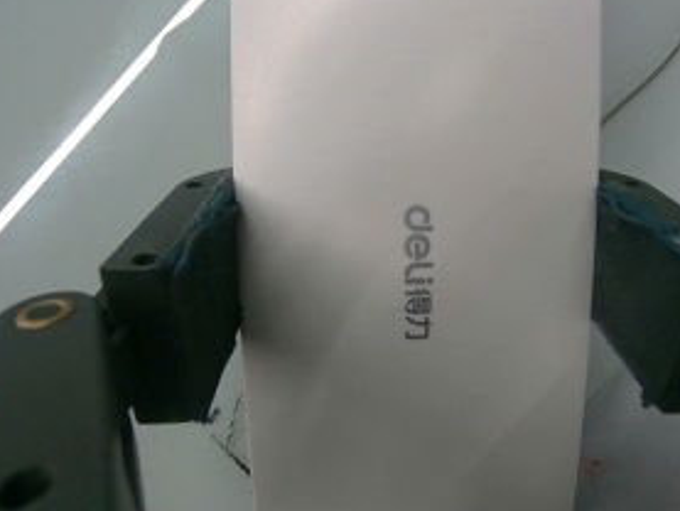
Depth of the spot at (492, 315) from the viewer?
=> 8.6 centimetres
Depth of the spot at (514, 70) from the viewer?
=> 8.1 centimetres
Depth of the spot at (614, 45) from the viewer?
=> 12.1 centimetres
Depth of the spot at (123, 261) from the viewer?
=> 6.7 centimetres
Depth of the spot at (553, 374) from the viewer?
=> 8.8 centimetres
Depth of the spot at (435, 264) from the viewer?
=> 8.6 centimetres
